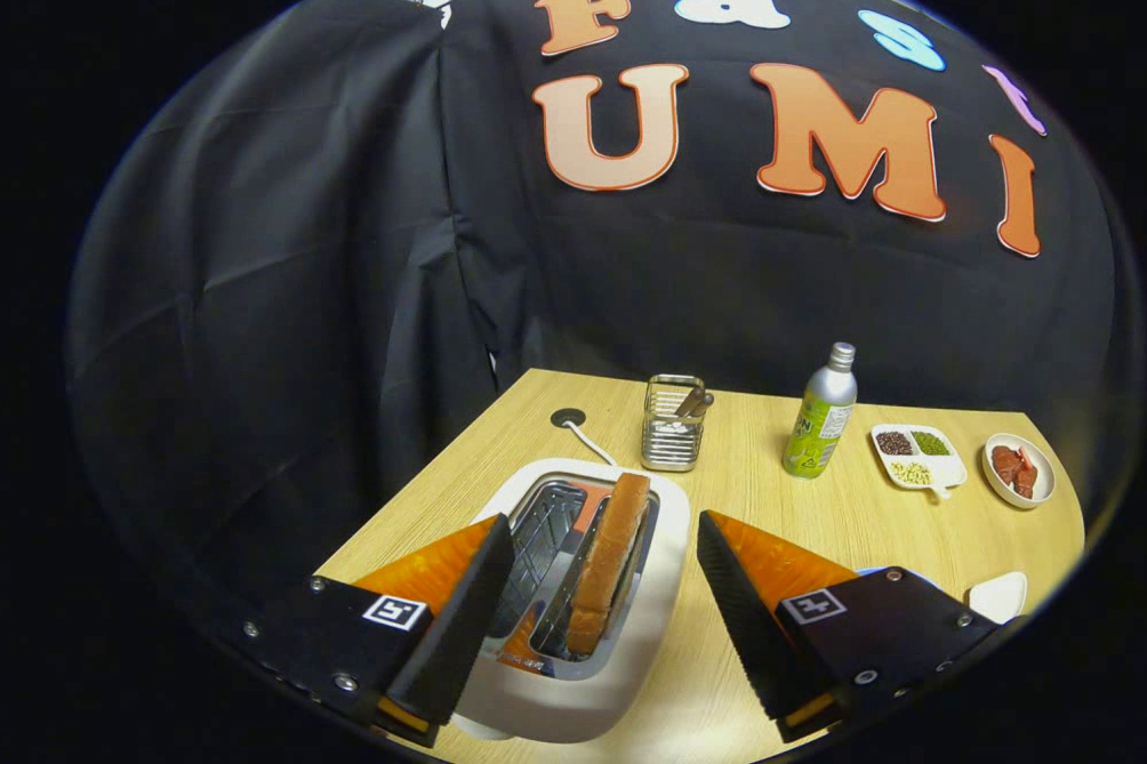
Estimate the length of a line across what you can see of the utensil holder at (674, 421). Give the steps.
True span ≈ 7.0 cm
Edges: (645, 421), (703, 424)
Apparent span = √((703 − 645)² + (424 − 421)²) = 58 px
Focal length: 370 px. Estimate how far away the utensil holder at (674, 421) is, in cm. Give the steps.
Distance = focal length × true span / apparent span = 370 × 7.0 / 58 = 44.7 cm
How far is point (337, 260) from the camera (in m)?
0.53
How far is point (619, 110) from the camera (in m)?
0.54
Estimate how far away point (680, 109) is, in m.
0.50
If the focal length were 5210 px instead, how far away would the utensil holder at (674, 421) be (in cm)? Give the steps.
Distance = focal length × true span / apparent span = 5210 × 7.0 / 58 = 628.8 cm
